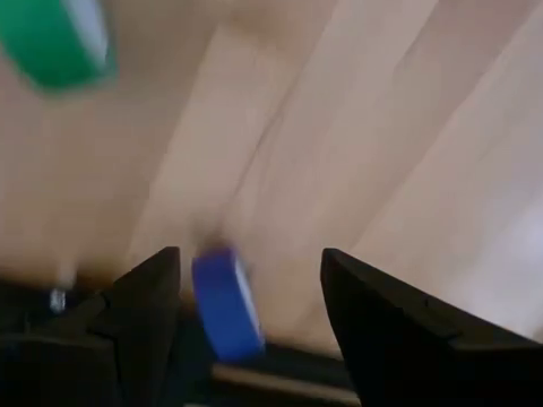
Question: Are the gripper fingertips closer than 5.7 inches to the green tape roll seen at [52, 33]?
Answer: Yes

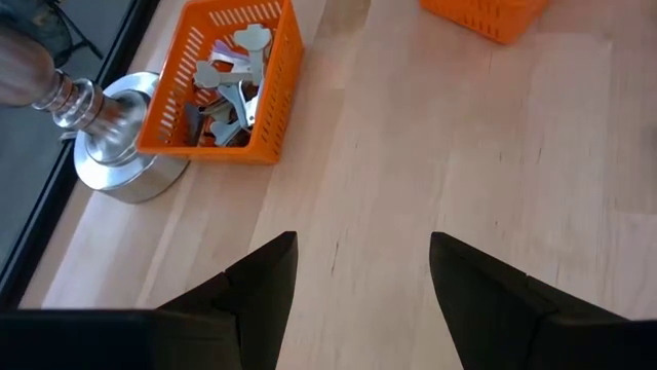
Question: Are the gripper fingertips closer than 9.4 inches to the small orange basket seen at [210, 20]?
Answer: No

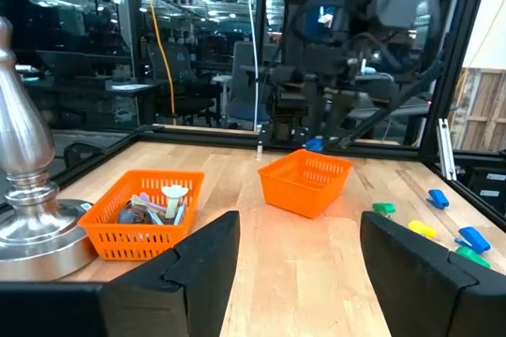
Question: Are the gripper fingertips closer than 15 inches to the small orange basket seen at [125, 241]?
Answer: Yes

